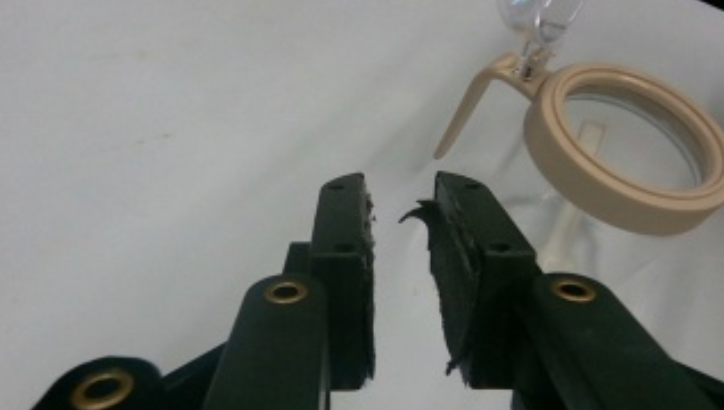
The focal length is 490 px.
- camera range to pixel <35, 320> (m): 0.194
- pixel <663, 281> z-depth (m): 0.272
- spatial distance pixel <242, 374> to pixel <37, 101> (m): 0.270
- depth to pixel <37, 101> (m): 0.264
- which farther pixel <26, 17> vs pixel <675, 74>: pixel <675, 74>
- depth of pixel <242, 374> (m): 0.059
